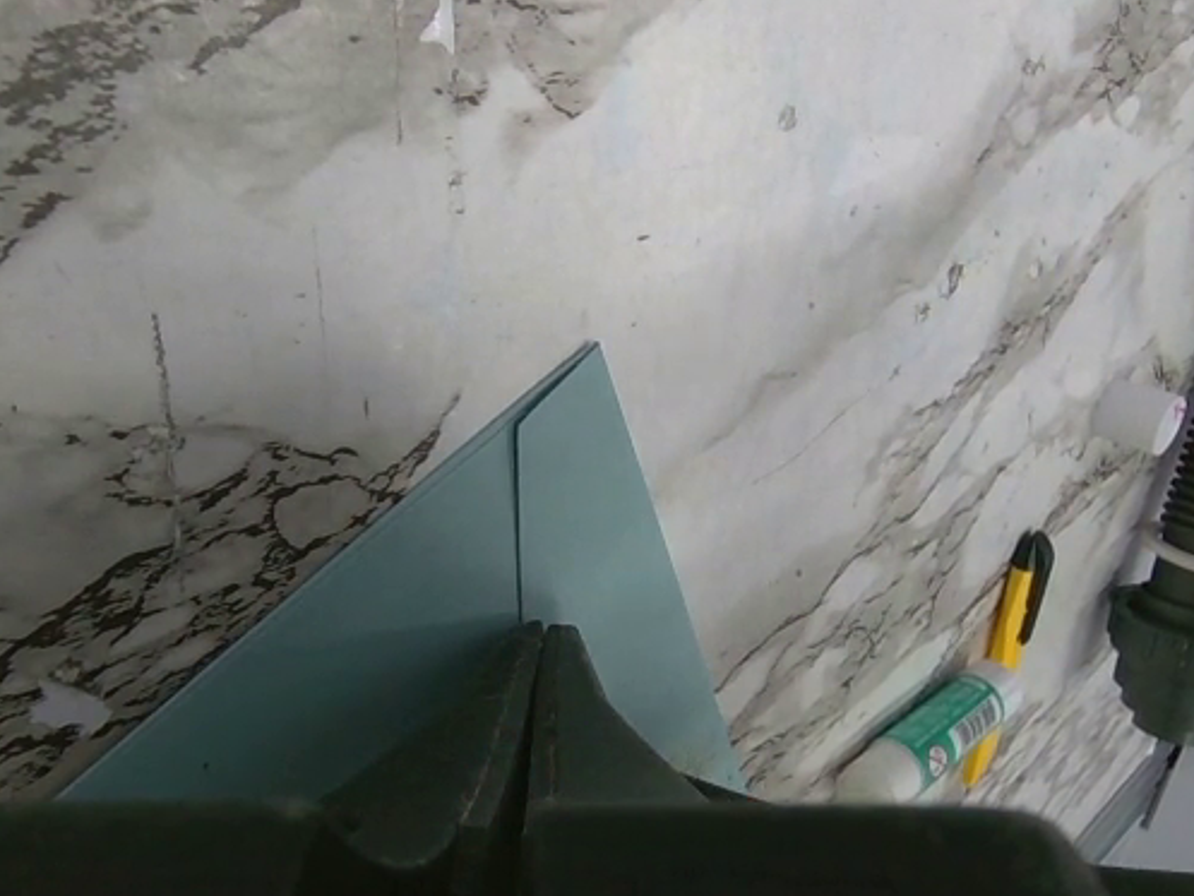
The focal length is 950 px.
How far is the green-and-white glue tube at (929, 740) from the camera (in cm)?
26.4
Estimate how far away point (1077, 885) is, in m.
0.034
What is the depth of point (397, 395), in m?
0.118
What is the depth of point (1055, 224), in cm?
22.9
